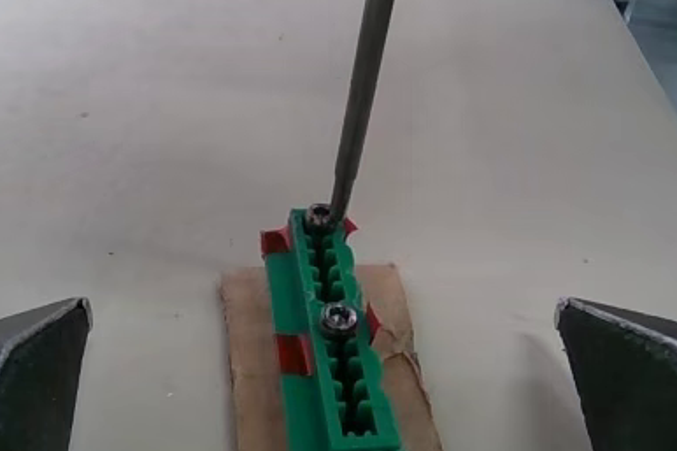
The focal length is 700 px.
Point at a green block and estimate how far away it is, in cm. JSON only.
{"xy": [344, 437], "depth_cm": 8.3}
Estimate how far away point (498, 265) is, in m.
0.124
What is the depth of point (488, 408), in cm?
10.3
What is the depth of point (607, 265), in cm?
12.5
